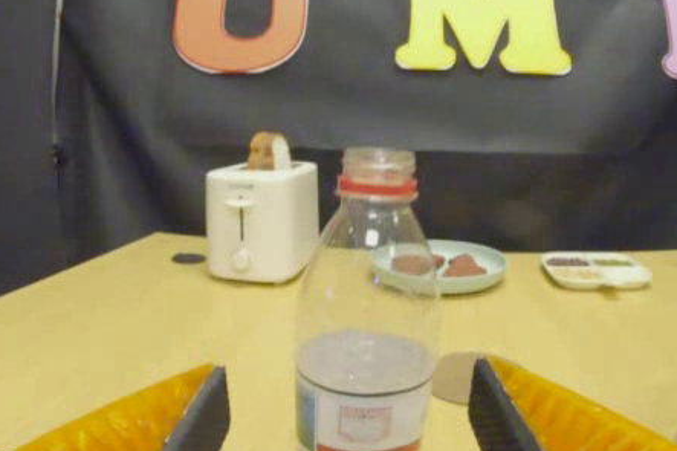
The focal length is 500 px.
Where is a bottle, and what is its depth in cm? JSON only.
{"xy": [366, 318], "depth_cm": 18.4}
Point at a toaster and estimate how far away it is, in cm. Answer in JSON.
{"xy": [263, 211], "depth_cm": 63.9}
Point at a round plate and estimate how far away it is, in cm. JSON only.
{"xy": [447, 249], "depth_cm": 80.2}
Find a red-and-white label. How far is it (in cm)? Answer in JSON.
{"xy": [358, 433], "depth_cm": 18.8}
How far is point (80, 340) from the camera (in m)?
0.43
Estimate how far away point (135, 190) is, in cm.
97.7
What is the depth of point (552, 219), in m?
0.91
